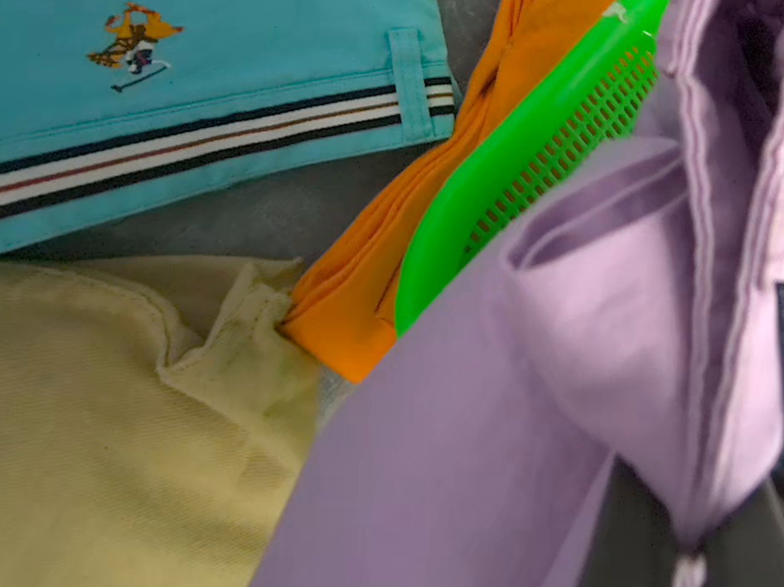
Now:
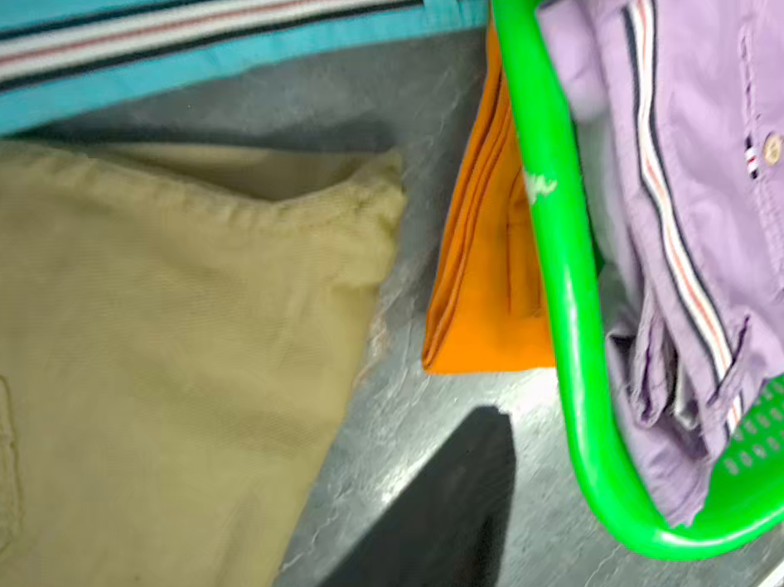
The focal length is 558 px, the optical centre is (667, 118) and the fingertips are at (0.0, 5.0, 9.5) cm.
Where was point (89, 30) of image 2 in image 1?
[101, 154]
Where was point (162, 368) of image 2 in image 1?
[133, 478]
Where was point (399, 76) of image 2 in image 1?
[366, 186]
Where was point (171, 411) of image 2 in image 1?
[136, 524]
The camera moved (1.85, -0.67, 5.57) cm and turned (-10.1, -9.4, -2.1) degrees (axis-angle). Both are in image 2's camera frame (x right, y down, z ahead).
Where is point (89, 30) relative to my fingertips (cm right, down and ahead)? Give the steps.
Same point in image 1: (101, 154)
Lens distortion: small
Corrected for the turn = (101, 154) rotated by (10.1, 9.4, 2.1) degrees = (259, 40)
Disparity in x = 259 − 89 = 170 px
Pixels from centre = 259 − 667 = -408 px
Depth = (focal length × move right − pixels from centre × move ahead) / disparity = (558 × 1.85 − (-408) × 5.57) / 170 = (1032.3 − (-2272.56)) / 170 = 3304.86 / 170 = 19.4 cm
Right of the camera ≈ -20.2 cm
Down from the camera ≈ -2.9 cm
Offset = (right, down, depth) − fingertips = (-20.2, -2.9, 19.4) − (0.0, 5.0, 9.5) = (-20.2, -7.9, 9.9) cm
Between the fingers? no
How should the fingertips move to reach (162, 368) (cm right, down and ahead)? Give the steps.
Same point in image 1: (133, 478)
Lens distortion: small
Corrected for the turn = (133, 478) rotated by (10.1, 9.4, 2.1) degrees = (310, 305)
Disparity in x = 310 − 162 = 148 px
Pixels from centre = 310 − 667 = -357 px
Depth = (focal length × move right − pixels from centre × move ahead) / disparity = (558 × 1.85 − (-357) × 5.57) / 148 = (1032.3 − (-1988.49)) / 148 = 3020.79 / 148 = 20.4 cm
Right of the camera ≈ -18.5 cm
Down from the camera ≈ 8.6 cm
Offset = (right, down, depth) − fingertips = (-18.5, 8.6, 20.4) − (0.0, 5.0, 9.5) = (-18.5, 3.6, 10.9) cm
Between the fingers? no
